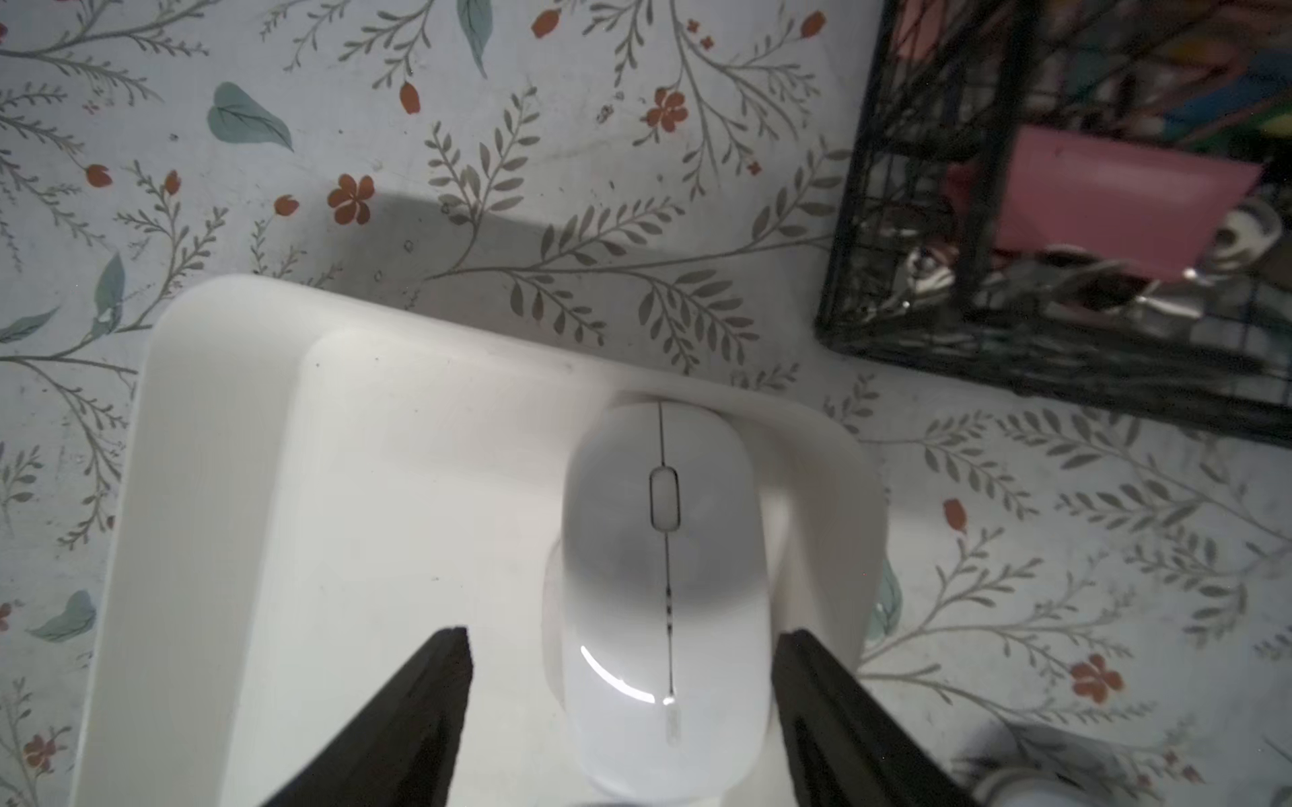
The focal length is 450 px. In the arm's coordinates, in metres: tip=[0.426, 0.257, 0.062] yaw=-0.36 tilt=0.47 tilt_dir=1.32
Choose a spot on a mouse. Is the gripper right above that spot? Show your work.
Mouse: at (663, 602)
Where the gripper would land: (640, 613)
Offset right in the image ≈ 0.007 m
Offset up in the image ≈ 0.002 m
Image right, in the arm's axes = (cos(yaw), sin(yaw)) = (cos(-0.36), sin(-0.36)) = (0.936, -0.352)
Image up, in the arm's axes = (-sin(yaw), cos(yaw)) = (0.352, 0.936)
Move = offset right * image right + offset up * image up = 0.007 * (0.936, -0.352) + 0.002 * (0.352, 0.936) = (0.007, -0.001) m
Target = tip + move = (0.426, 0.257) + (0.007, -0.001) = (0.433, 0.256) m
Length of the move = sqrt(0.007^2 + (-0.001)^2) = 0.007 m
Lined up (within 0.02 m)? 0.007 < 0.02, so yes
